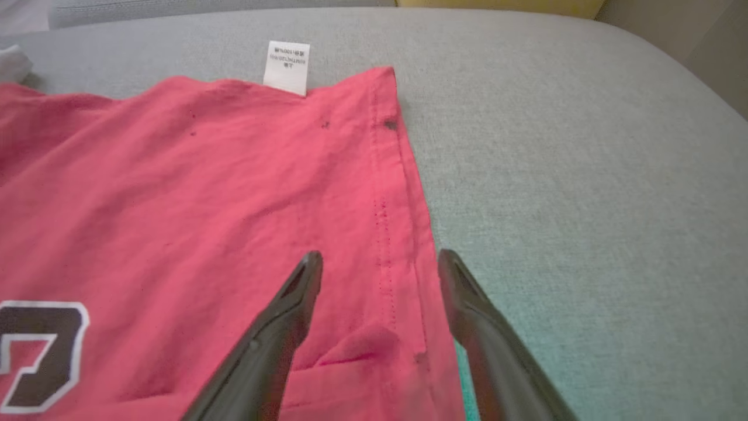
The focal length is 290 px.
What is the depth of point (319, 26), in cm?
26.3
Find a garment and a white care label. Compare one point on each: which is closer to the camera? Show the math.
Garment: at (177, 187), depth ≈ 15.7 cm
White care label: at (287, 66), depth ≈ 19.1 cm
Comparison: 15.7 < 19.1
Answer: garment
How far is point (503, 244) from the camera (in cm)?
14.5
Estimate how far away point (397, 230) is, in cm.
14.6
